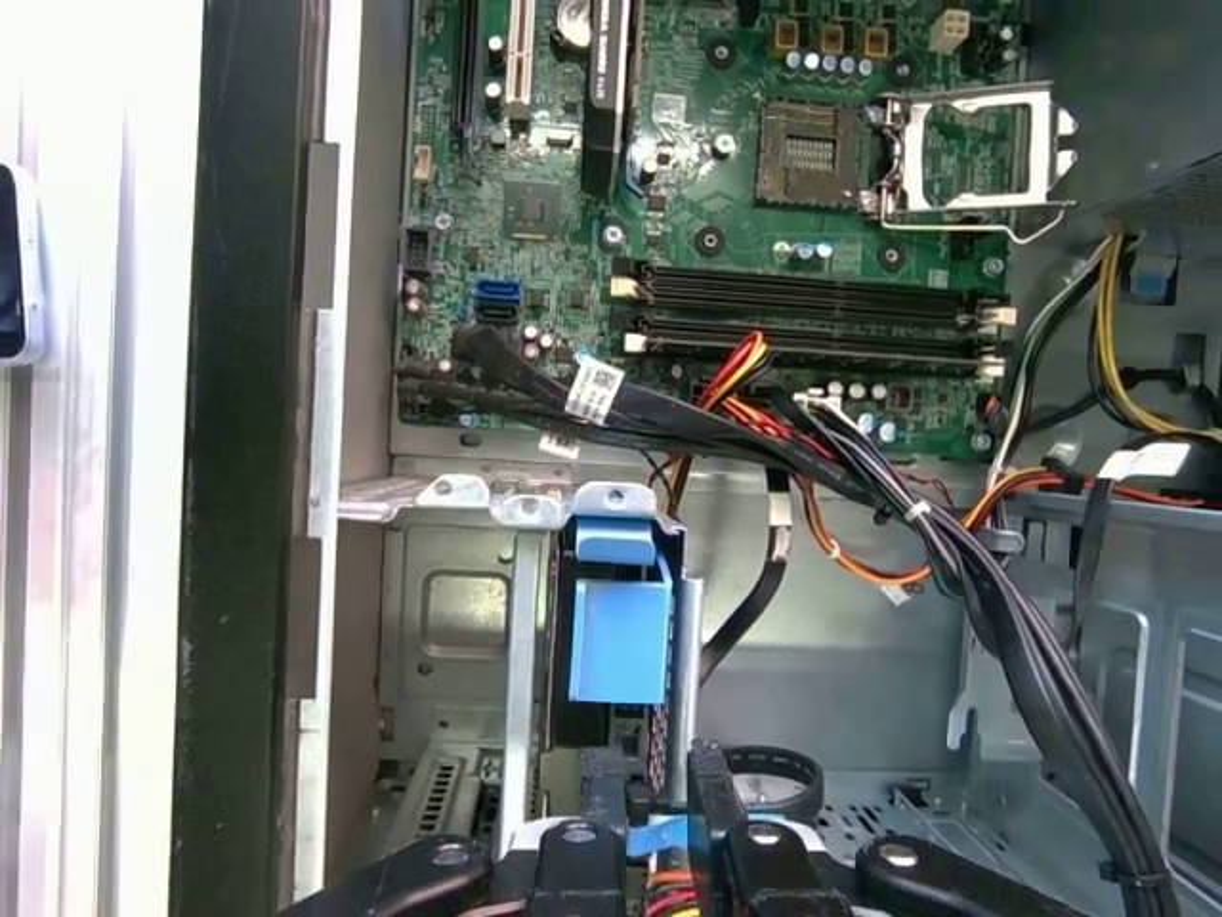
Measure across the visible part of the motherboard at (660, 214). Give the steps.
Actual size: about 22.4 cm
Opposite edges: (404, 202), (969, 229)
Size in the image = sqrt((969 - 404)^2 + (229 - 202)^2) = 566 px
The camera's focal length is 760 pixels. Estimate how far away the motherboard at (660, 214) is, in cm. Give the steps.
Depth = focal length * actual size / size in the image = 760 * 22.4 / 566 = 30.1 cm
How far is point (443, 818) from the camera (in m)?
0.254
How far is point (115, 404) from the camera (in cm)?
30.4
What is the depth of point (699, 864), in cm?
12.0
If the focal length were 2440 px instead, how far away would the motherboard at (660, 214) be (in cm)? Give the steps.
Depth = focal length * actual size / size in the image = 2440 * 22.4 / 566 = 96.6 cm
